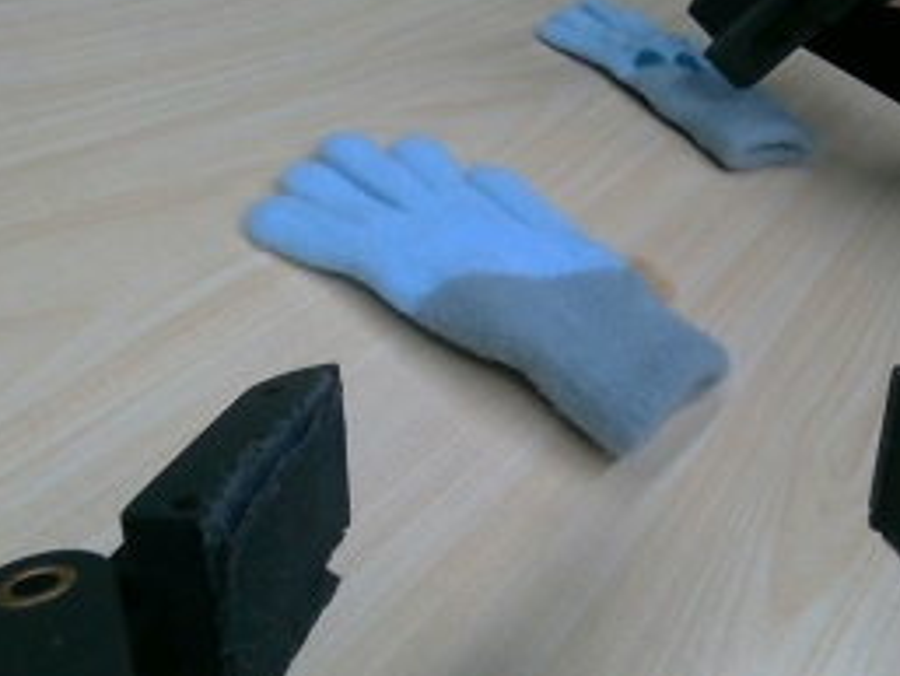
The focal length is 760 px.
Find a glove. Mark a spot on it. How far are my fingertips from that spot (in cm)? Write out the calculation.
Where the fingertips would meet: at (611, 415), depth: about 11.4 cm
Glove: at (439, 232), depth: about 21.5 cm
Forward = object depth - fingertip depth = 21.5 - 11.4 = 10.1 cm
Right of the fingertips: about -4.0 cm
Down from the fingertips: about -4.5 cm
Total distance = sqrt(forward^2 + right^2 + down^2) = sqrt(10.1^2 + (-4.0)^2 + (-4.5)^2) = 11.8 cm
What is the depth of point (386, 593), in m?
0.152
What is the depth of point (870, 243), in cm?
31.0
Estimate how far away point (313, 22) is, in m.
0.291
